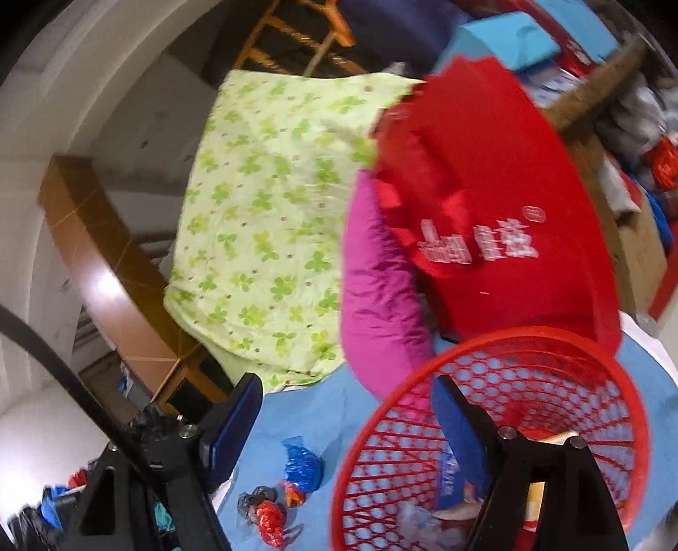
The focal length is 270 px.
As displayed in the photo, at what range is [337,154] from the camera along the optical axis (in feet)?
2.277

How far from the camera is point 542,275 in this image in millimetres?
192

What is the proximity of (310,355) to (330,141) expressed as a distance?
77.3 cm

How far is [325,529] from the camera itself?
0.282m

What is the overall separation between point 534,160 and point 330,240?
0.971m

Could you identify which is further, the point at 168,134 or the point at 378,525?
the point at 168,134

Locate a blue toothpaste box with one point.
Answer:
(454, 477)

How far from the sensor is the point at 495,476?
51 mm

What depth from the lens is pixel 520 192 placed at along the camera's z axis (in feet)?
0.564

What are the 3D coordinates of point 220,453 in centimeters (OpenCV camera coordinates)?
(-3.9, 5.6, 6.6)

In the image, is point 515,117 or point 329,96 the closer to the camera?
point 515,117

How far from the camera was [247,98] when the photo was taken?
102.5 centimetres

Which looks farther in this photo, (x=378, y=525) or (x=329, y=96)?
(x=329, y=96)

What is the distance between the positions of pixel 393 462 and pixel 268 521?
34.7 cm

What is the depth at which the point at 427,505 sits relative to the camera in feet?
0.617

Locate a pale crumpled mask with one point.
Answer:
(423, 528)

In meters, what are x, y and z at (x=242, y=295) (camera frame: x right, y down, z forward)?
(-0.458, 0.090, 1.219)

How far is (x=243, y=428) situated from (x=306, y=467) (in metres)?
0.424

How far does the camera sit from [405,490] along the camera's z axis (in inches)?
8.01
